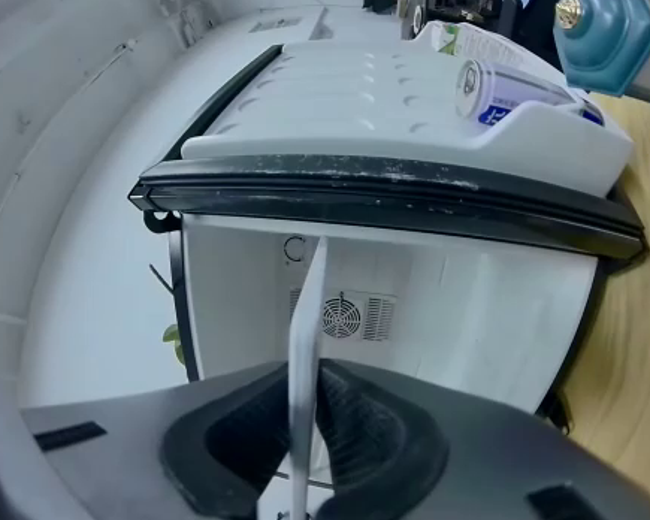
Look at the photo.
Which of the surface at 375,196 and the surface at 272,226 is the camera farther from? Use a full sentence.
=> Of the surface at 375,196 and the surface at 272,226, the more remote from the camera is the surface at 272,226.
Could you estimate how far the surface at 499,126 is from the camera? Use a full sentence.
=> The surface at 499,126 appears at a camera distance of 0.105 meters.
The surface at 320,205: less than 0.2 meters from camera? Write 1 for yes and 0 for no.
=> 1
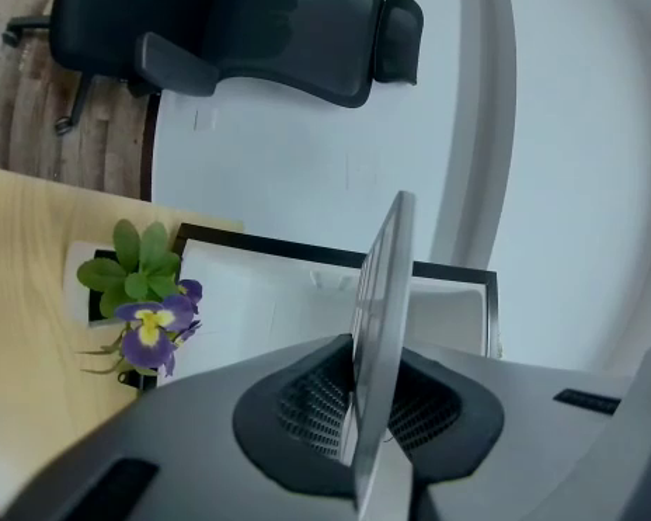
Which of the surface at 230,379 and the surface at 310,139 is the camera farther from? Use a full sentence.
=> Of the surface at 230,379 and the surface at 310,139, the more remote from the camera is the surface at 310,139.
Could you estimate how far the surface at 285,110 is from the camera? Use a full sentence.
=> The surface at 285,110 appears at a camera distance of 0.625 meters.
The surface at 282,187: less than 2 meters from camera? Write 1 for yes and 0 for no.
=> 1
